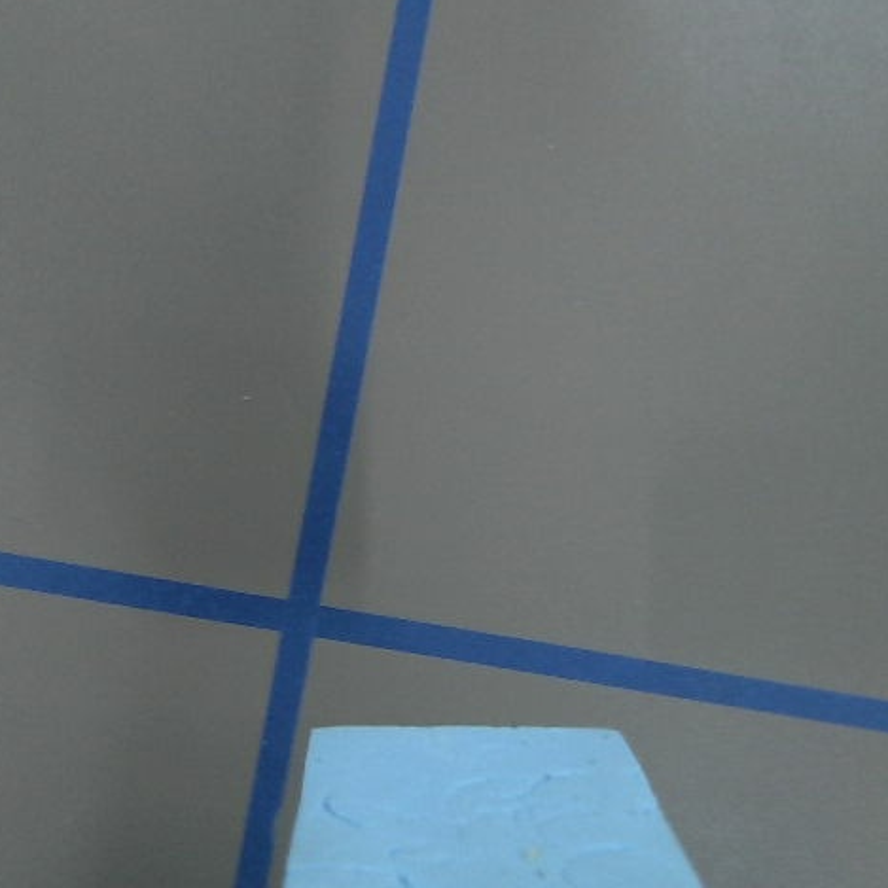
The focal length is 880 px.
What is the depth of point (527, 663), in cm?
27.2
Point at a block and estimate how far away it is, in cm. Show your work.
Position in the image: (408, 807)
Endpoints: (300, 807), (657, 807)
Size in the image = 657 − 300 = 357 px
Real size ≈ 5.6 cm
Distance = focal length × real size / size in the image = 880 × 5.6 / 357 = 13.8 cm
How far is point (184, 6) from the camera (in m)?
0.260
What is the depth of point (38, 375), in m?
0.262
